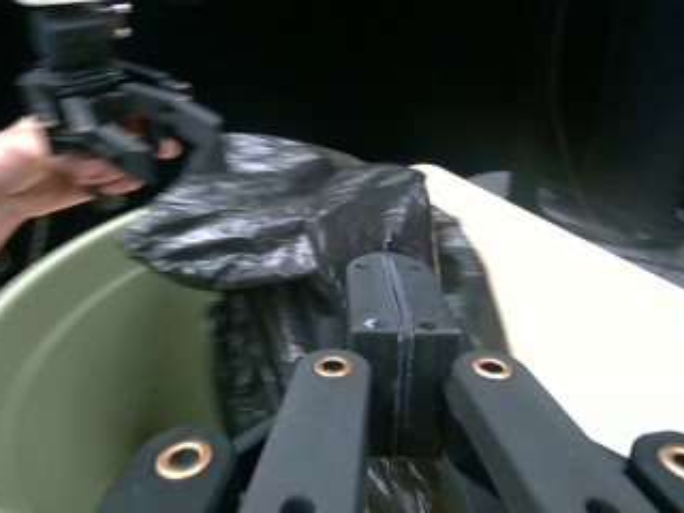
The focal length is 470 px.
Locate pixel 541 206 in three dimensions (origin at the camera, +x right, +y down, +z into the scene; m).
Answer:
(0.750, -0.189, 1.750)

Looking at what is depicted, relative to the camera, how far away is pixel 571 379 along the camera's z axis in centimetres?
37.9

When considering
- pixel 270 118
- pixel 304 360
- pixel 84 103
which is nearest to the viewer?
pixel 304 360

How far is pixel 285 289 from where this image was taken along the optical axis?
6.35 inches

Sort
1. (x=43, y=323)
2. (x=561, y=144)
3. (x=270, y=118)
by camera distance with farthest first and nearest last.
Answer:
(x=561, y=144)
(x=270, y=118)
(x=43, y=323)

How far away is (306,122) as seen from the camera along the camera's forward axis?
127.2 cm

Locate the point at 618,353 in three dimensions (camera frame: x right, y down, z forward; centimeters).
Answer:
(23.6, 8.3, 39.6)

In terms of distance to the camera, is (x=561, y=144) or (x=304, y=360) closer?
(x=304, y=360)

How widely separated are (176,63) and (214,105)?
0.126 metres

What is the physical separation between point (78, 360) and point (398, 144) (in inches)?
51.71

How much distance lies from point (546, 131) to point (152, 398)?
5.347ft

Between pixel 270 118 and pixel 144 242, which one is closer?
pixel 144 242

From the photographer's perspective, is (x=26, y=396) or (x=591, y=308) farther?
(x=591, y=308)

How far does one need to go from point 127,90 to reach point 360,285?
305mm

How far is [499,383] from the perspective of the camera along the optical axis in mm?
67

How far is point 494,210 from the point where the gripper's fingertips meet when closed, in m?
0.544

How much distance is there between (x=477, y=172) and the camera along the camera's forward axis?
166.7 cm

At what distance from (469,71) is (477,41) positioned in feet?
0.286

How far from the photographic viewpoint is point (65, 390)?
0.737 feet

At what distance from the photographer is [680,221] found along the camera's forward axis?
157.6 centimetres

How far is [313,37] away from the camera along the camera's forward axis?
3.854ft

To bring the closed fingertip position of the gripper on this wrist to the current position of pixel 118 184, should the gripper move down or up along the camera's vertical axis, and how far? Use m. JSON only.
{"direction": "up", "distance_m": 0.064}

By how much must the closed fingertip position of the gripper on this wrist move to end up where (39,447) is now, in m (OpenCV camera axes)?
(-0.138, 0.076, 0.085)

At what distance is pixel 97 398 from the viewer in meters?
0.243

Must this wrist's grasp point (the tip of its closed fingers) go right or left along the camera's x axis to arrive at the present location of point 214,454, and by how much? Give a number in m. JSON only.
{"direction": "left", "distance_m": 0.023}

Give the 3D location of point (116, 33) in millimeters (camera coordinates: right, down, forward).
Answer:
(-164, -163, 335)

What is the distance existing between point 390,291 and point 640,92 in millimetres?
1647
